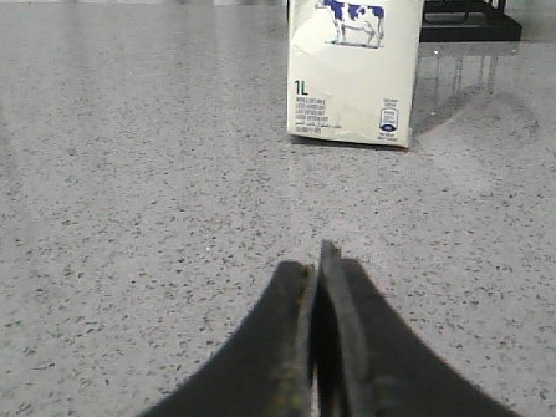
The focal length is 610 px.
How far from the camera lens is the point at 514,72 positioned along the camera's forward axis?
481 millimetres

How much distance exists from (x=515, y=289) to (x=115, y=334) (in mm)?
153

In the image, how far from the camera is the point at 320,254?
0.26 meters

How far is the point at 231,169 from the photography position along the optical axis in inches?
13.45

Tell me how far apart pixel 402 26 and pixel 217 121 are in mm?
145

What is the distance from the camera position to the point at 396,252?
26.6 cm

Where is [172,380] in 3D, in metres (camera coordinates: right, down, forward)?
(-0.034, 0.056, 0.208)

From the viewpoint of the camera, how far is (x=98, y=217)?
302 millimetres

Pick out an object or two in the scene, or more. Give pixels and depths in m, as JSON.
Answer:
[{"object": "milk", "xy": [357, 26], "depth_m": 0.322}]

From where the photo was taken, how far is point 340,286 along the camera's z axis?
0.346ft

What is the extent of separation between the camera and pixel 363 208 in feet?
0.98

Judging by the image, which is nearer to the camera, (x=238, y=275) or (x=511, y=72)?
(x=238, y=275)

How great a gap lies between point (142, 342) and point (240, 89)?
0.909 feet

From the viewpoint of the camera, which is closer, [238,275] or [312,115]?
[238,275]

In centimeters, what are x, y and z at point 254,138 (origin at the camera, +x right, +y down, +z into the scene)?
(-1.5, -4.3, 37.9)

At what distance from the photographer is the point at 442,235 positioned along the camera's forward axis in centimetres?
27.5

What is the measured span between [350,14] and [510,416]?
0.927 ft

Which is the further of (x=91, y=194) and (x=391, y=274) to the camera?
(x=91, y=194)
